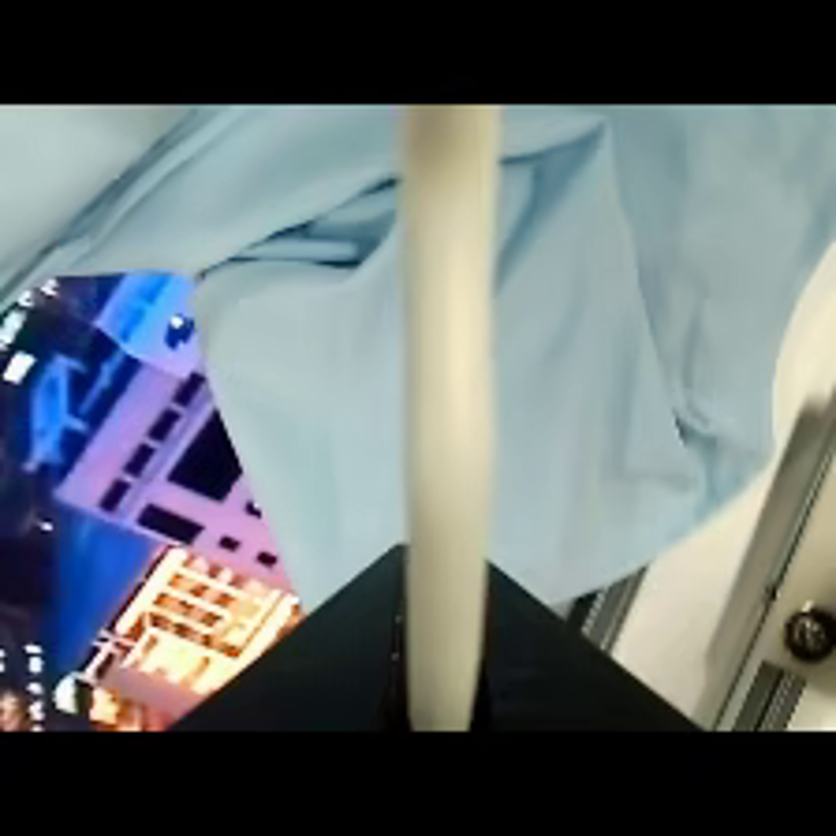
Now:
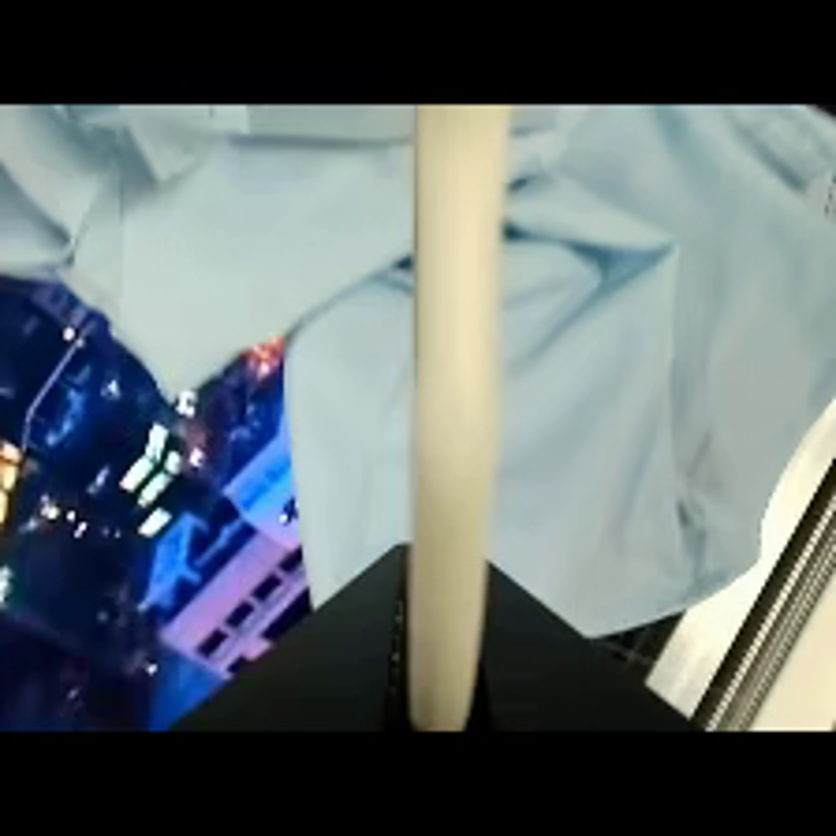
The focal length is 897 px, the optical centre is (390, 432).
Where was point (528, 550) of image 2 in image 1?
[389, 315]
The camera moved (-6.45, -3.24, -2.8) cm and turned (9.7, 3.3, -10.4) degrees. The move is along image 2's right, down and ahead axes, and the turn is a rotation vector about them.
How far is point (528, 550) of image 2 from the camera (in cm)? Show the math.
Match in image 1: (389, 315)
Lens distortion: small
Without the rotation = (389, 315) rotated by (-9.7, -3.3, 10.4) degrees = (345, 464)
Shift in x = 345 - 528 = -183 px
Pixels from centre = 345 - 390 = -45 px
Depth = (focal length * move right - pixels from centre * move ahead) / shift = (897 * (-6.45) - (-45) * (-2.8)) / (-183) = (-5785.65 - 126) / (-183) = -5911.65 / (-183) = 32.3 cm
